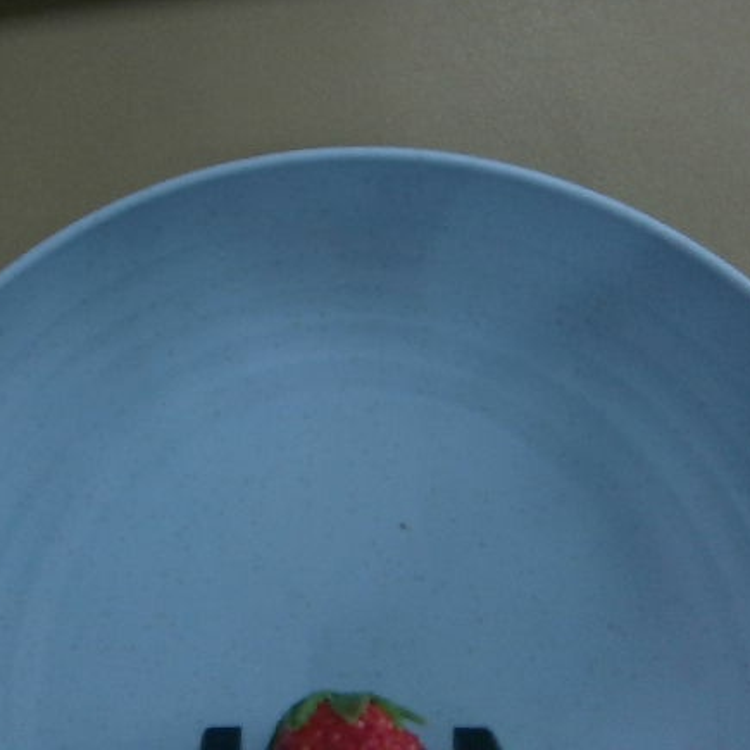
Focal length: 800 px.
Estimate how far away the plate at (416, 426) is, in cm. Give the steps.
Real size ≈ 11.4 cm
Edge pixels: (293, 154), (293, 699)
Size in pixels = 699 − 154 = 545 px
Distance = focal length × real size / size in pixels = 800 × 11.4 / 545 = 16.7 cm
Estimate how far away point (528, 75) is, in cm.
19.4
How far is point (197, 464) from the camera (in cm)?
18.0
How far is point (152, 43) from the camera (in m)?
0.205
